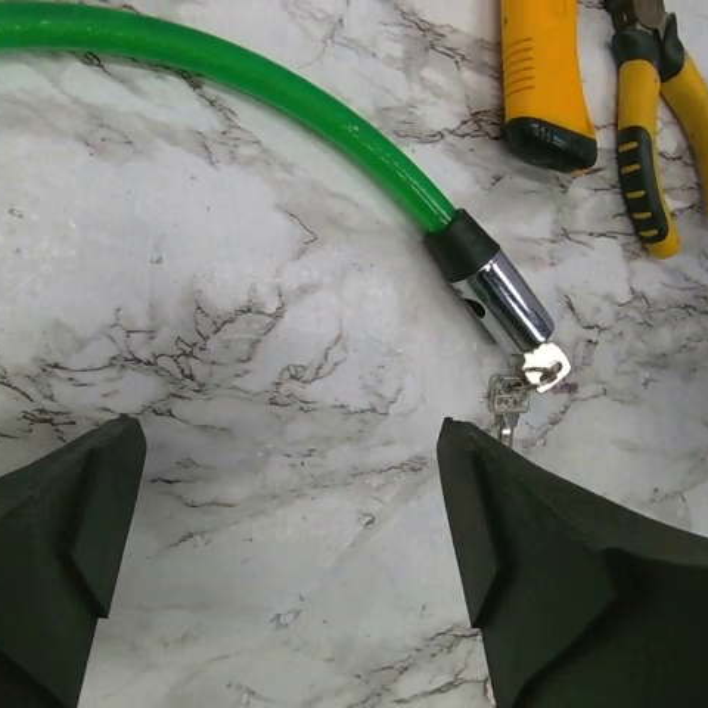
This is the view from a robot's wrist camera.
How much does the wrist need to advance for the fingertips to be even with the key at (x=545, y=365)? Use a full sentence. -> Moving straight along its axis, the tool tip reaches the level of the key at (x=545, y=365) after 66 millimetres.
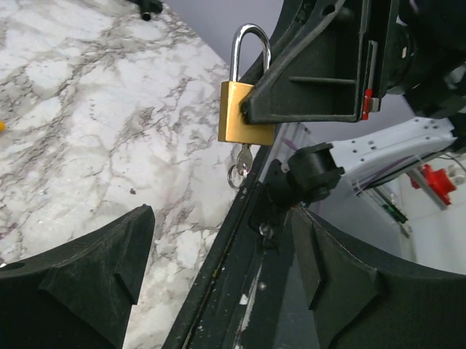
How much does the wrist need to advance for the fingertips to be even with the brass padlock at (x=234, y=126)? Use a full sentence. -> Moving straight along its axis, the tool tip reaches the level of the brass padlock at (x=234, y=126) after 33 millimetres.
